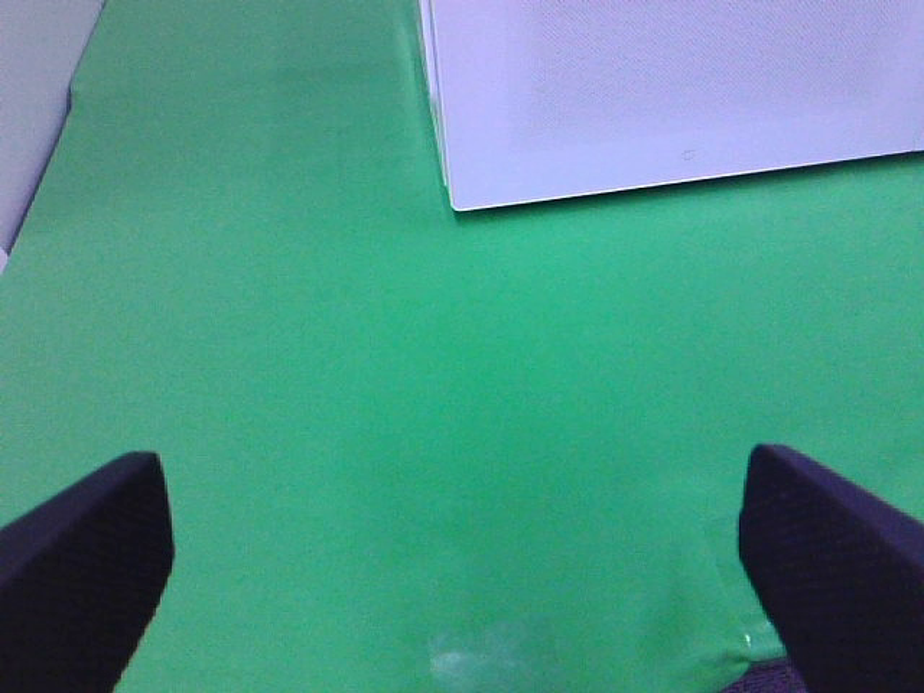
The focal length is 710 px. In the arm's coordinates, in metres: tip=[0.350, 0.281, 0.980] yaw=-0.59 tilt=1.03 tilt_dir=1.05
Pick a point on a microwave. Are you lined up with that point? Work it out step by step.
Microwave: pixel (664, 85)
Going straight down, the gripper lands: below the picture
Error right in the picture ≈ 0.127 m
Error up in the picture ≈ 0.377 m
Picture right, in the arm's axes = (cos(yaw), sin(yaw)) = (cos(-0.59), sin(-0.59)) = (0.831, -0.556)
Picture up, in the arm's axes = (-sin(yaw), cos(yaw)) = (0.556, 0.831)
Move = error right · picture right + error up · picture up = 0.127 · (0.831, -0.556) + 0.377 · (0.556, 0.831) = (0.315, 0.243) m
Target = tip + move = (0.350, 0.281) + (0.315, 0.243) = (0.665, 0.524) m
Distance to move = √(0.315² + 0.243²) = 0.398 m
Lined up (within 0.02 m)? 0.398 ≥ 0.02, so no
